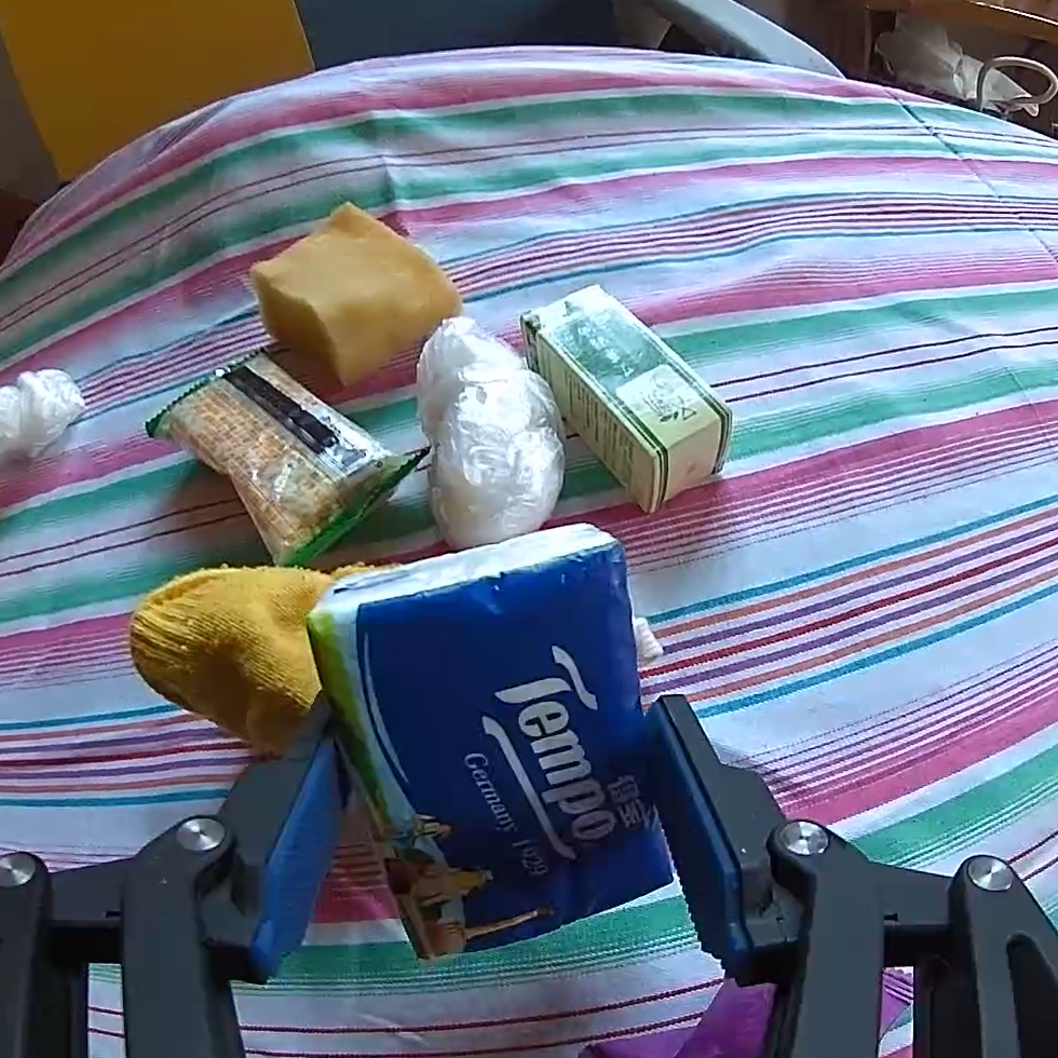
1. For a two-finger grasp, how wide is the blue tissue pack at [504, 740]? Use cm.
About 4.8 centimetres.
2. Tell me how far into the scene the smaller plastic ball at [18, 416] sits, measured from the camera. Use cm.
About 24.4 centimetres.
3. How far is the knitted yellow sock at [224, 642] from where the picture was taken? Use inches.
About 5.5 inches.
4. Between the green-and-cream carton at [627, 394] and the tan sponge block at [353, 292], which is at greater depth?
The tan sponge block.
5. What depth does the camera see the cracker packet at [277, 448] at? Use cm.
About 20.7 centimetres.
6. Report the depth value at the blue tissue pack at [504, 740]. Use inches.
About 3.9 inches.
